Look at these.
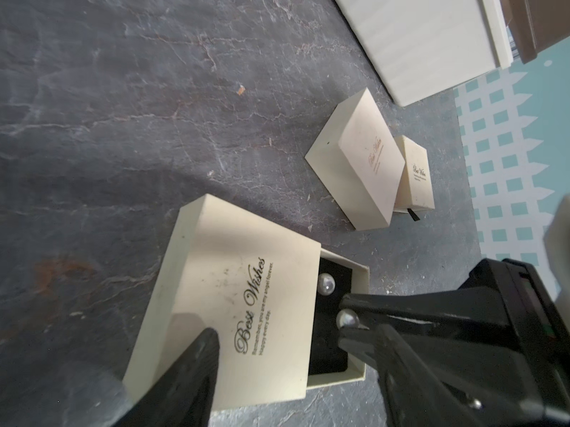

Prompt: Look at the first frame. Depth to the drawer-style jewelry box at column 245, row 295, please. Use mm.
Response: 115

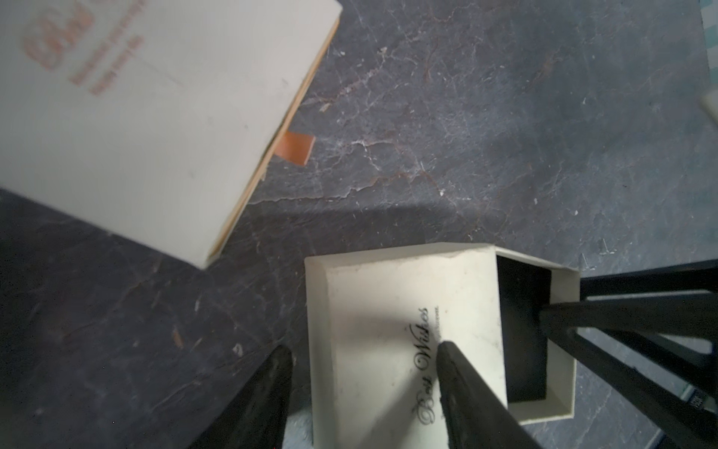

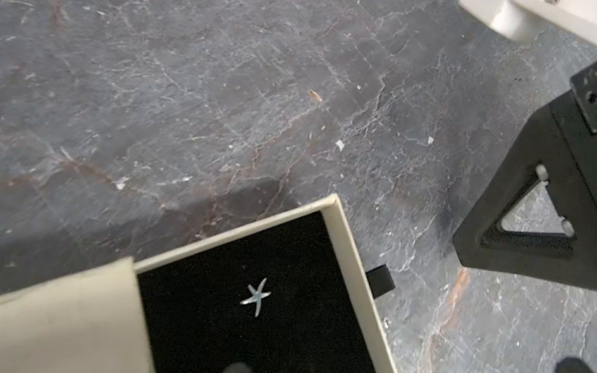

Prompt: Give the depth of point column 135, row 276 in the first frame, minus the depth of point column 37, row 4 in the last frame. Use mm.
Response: -63

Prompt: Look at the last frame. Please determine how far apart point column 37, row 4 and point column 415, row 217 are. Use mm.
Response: 172

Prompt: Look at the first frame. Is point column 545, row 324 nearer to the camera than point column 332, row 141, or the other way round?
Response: point column 545, row 324

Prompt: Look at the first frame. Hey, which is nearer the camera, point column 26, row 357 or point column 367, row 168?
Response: point column 26, row 357

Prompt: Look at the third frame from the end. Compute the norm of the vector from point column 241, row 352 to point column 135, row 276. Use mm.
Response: 60

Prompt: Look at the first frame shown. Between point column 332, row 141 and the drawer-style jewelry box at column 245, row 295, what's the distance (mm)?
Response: 130

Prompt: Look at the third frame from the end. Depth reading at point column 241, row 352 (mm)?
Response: 110

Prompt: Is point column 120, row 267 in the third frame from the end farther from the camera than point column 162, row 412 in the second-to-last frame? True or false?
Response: True.

